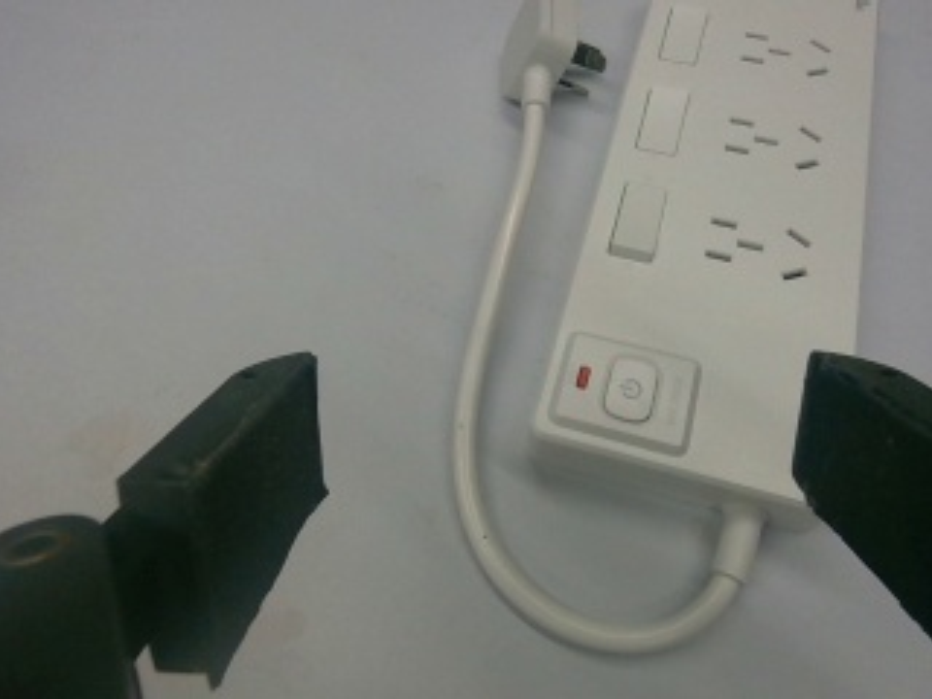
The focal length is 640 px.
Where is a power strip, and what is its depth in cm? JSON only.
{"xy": [717, 278], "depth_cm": 19.1}
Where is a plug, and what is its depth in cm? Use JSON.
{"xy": [546, 50], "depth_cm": 22.9}
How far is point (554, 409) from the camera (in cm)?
17.5
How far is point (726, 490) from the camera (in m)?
0.169
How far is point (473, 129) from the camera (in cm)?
25.3
